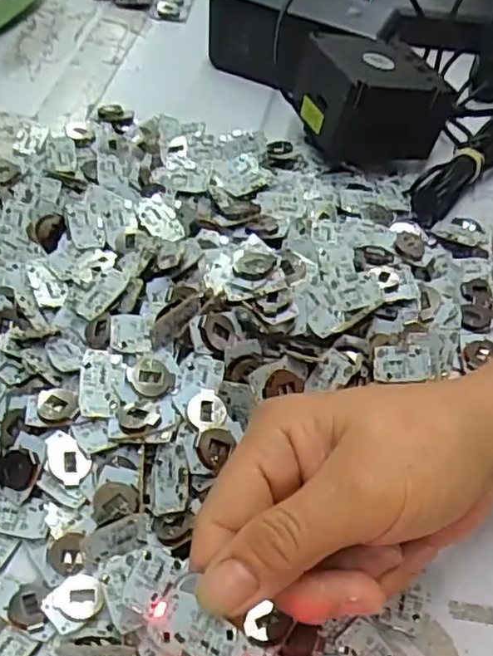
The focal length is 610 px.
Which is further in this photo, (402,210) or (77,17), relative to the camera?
(77,17)

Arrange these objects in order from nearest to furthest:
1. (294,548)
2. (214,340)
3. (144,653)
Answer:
(294,548) < (144,653) < (214,340)

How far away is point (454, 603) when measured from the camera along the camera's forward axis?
25.0 cm

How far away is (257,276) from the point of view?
11.98 inches

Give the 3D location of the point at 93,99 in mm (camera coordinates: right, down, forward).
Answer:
(-112, -160, 486)

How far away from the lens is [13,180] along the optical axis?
1.312ft

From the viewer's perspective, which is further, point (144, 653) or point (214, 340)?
point (214, 340)

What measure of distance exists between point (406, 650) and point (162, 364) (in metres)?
0.162

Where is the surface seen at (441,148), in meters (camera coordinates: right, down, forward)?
(0.138, -0.122, 0.465)

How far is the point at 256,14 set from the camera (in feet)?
1.559

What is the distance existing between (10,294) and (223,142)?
18.0cm

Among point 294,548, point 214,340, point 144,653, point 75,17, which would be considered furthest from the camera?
point 75,17

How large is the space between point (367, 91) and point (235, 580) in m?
0.303

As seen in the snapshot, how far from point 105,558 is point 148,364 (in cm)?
8.6

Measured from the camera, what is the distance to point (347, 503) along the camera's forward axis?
17.5 cm

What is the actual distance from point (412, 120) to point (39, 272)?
0.243 meters

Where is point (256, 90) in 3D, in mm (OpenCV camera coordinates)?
(8, -174, 507)

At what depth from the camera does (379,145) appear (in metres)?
0.413

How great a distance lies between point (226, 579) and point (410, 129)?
12.69 inches

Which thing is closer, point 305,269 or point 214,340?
point 214,340

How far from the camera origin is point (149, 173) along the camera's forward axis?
399 mm

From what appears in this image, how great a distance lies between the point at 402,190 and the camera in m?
0.417

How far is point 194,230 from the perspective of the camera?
35.6 cm
